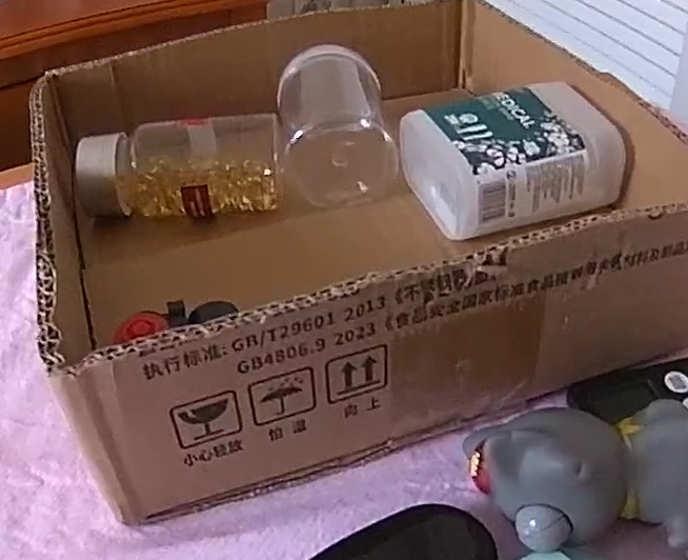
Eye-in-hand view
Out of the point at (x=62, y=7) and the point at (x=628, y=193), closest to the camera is the point at (x=628, y=193).
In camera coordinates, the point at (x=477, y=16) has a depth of 44.1 cm.
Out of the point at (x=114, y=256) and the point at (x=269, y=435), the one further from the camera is the point at (x=114, y=256).
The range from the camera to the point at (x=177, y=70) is 41.1 cm.
